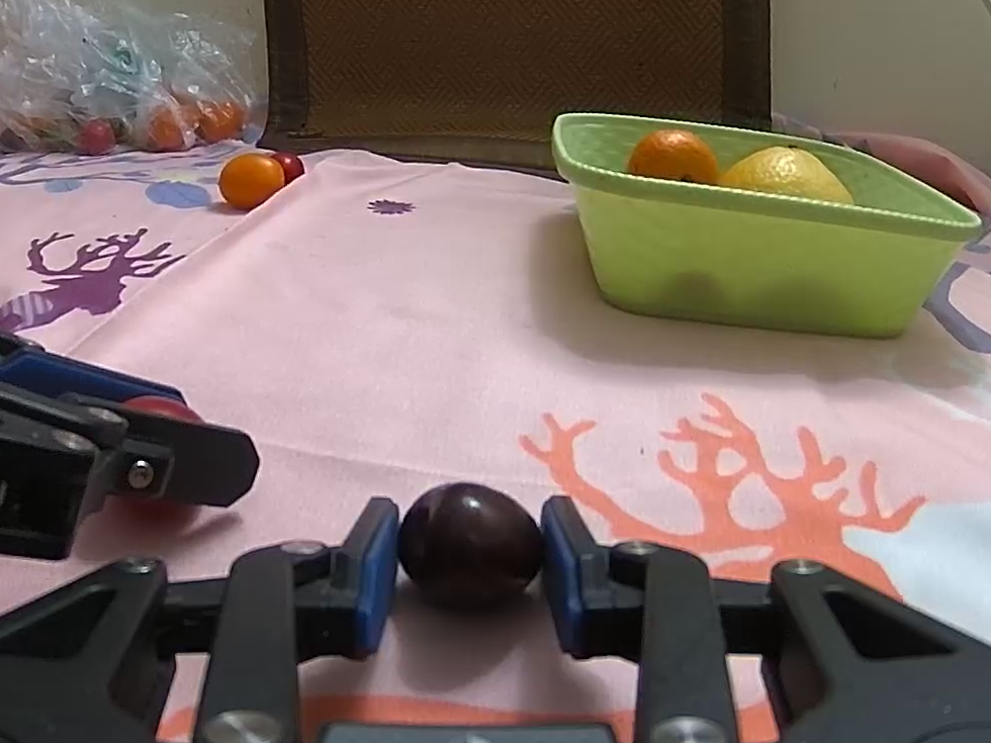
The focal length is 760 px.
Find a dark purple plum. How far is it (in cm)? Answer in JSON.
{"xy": [470, 545], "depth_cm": 12.6}
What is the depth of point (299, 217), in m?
0.356
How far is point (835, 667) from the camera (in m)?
0.062
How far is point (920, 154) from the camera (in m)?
0.459
